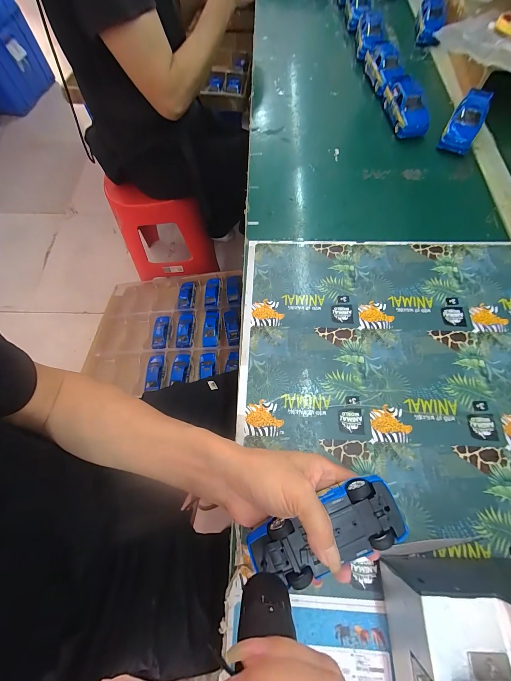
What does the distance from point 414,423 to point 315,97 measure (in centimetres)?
62.9

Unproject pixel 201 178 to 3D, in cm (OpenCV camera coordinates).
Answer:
(-15.4, -46.1, 77.4)

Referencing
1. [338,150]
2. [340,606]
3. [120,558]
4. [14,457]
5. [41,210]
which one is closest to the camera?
[340,606]

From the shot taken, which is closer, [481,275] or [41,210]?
[481,275]

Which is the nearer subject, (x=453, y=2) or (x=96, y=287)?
(x=453, y=2)

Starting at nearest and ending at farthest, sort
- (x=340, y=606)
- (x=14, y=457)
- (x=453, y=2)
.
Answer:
1. (x=340, y=606)
2. (x=14, y=457)
3. (x=453, y=2)

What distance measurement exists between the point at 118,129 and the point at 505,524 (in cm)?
102.0

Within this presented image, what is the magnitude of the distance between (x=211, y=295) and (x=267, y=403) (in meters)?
0.674

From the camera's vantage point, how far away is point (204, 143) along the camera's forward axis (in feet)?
2.243

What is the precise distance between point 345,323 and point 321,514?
22.7 cm

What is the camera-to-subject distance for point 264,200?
1.474ft

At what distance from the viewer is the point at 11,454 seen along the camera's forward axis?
289 mm

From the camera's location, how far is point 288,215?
1.406 ft

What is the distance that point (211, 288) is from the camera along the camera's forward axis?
951 mm

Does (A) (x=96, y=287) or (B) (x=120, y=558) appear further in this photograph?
(A) (x=96, y=287)

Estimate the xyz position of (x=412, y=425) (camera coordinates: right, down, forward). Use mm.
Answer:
(179, 97, 307)

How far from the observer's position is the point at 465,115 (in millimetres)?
457

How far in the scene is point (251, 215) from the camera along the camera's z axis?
17.05 inches

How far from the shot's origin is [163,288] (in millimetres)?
1033

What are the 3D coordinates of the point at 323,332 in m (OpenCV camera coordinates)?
(0.089, -0.010, 0.355)

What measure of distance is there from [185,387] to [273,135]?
1.685 ft

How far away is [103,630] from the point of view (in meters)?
0.327

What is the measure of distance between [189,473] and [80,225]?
1.730 m
